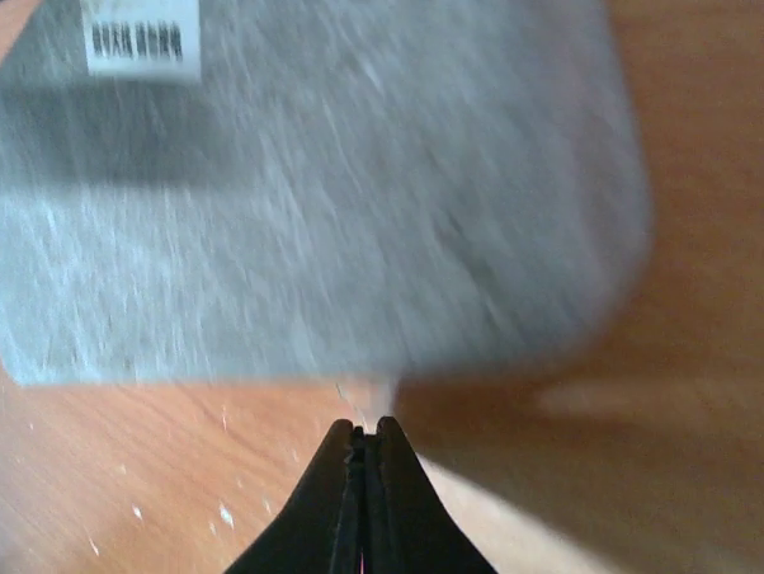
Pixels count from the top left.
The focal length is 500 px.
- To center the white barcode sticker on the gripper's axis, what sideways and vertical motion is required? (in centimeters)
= left 2.9, up 7.3
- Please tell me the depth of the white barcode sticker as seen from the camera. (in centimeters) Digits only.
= 6.2
